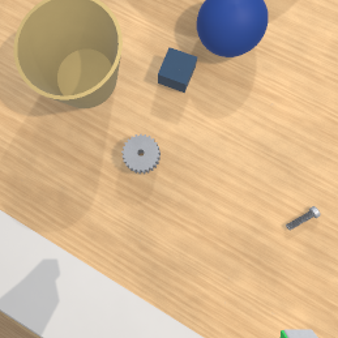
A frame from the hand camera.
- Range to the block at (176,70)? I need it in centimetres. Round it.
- around 36cm
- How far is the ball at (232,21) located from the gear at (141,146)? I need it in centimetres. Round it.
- around 12cm
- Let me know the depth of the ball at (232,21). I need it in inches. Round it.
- around 13in
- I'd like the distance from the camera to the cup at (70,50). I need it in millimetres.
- around 381mm
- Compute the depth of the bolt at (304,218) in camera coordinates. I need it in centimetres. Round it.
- around 37cm
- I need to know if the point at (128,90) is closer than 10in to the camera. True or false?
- false
